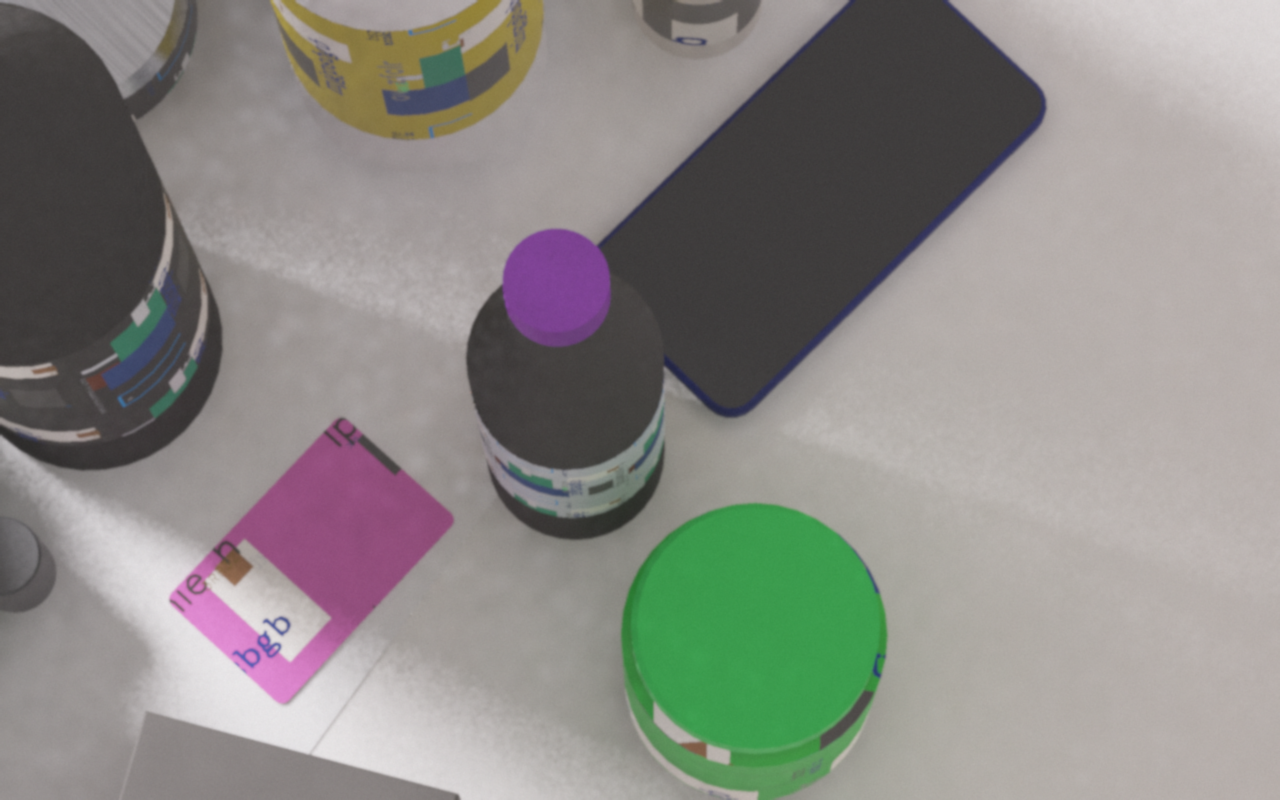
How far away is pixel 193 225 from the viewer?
1331 mm

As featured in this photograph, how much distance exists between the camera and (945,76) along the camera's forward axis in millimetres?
1332

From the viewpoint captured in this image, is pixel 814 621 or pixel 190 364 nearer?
pixel 814 621

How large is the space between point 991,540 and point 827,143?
147 mm

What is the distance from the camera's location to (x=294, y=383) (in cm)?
131.9

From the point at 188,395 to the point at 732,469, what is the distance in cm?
18.4

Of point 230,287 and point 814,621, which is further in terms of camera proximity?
point 230,287

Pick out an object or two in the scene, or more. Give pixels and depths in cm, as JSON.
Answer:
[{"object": "bottle", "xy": [568, 389], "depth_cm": 114.1}, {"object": "card", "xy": [311, 560], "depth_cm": 130.4}]

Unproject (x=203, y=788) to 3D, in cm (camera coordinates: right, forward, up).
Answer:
(-13.6, 121.8, -12.1)

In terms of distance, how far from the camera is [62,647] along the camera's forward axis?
51.15 inches

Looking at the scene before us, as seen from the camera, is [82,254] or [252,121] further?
[252,121]

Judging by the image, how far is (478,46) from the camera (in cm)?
122.5

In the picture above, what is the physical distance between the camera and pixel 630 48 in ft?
4.41

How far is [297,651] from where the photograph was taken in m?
1.30

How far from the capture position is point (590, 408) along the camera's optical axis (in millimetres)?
1152

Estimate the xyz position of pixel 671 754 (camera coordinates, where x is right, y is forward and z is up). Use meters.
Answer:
(0.010, 1.235, -0.112)

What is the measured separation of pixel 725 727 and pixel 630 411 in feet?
0.33

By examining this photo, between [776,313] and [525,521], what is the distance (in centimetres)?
11.0
